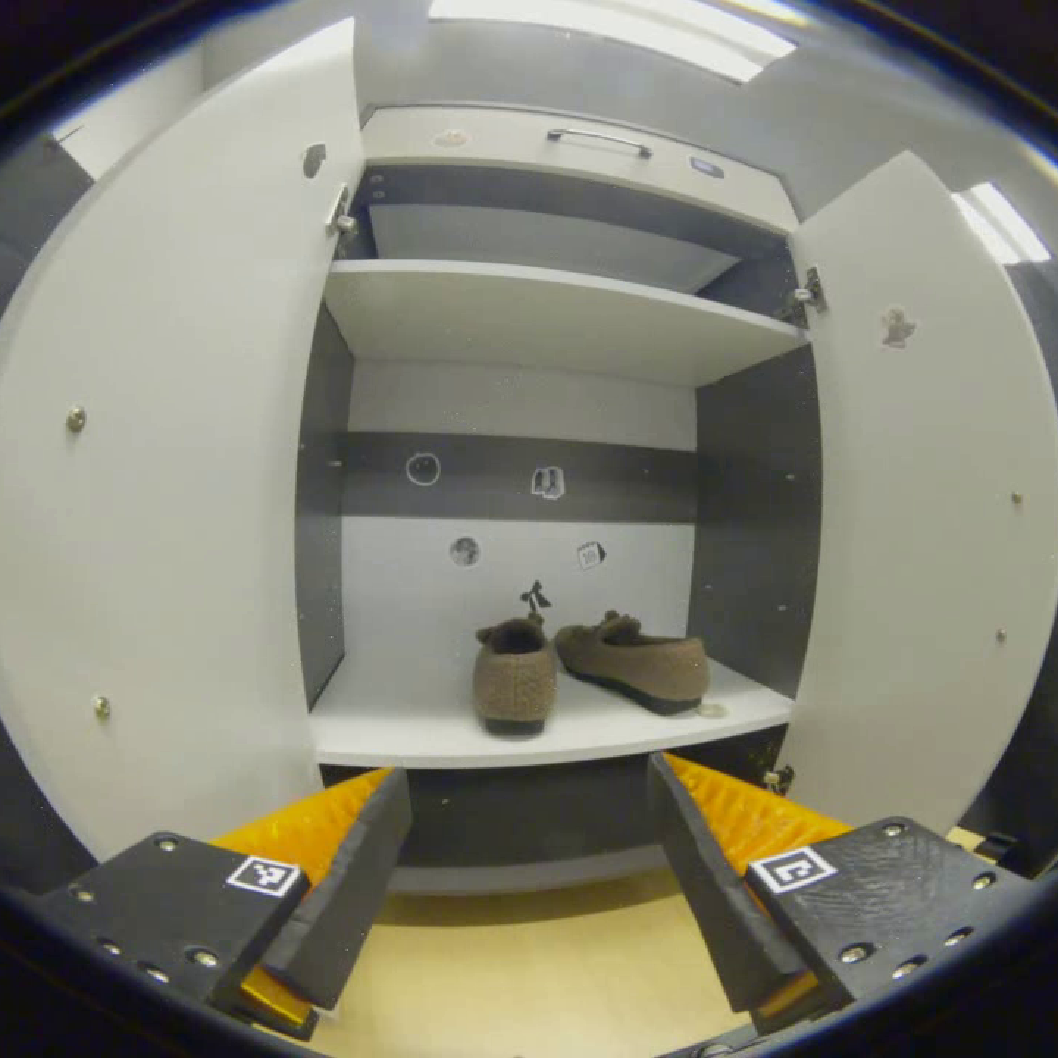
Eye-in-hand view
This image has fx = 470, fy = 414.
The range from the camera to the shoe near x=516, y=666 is 15.8 inches.
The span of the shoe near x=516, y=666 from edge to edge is 2.9 inches.
